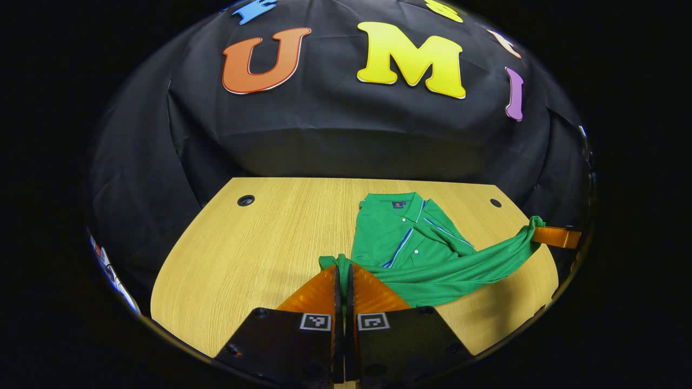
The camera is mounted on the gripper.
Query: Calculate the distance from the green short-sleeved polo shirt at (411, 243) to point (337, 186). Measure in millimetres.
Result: Approximately 282 millimetres
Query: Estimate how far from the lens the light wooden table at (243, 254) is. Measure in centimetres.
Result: Approximately 27.9 centimetres
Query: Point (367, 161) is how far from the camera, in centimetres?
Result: Approximately 52.0 centimetres
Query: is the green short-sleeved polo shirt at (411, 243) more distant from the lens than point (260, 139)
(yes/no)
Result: No
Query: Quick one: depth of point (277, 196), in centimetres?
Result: Approximately 45.1 centimetres
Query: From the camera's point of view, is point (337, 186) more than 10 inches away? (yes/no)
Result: Yes
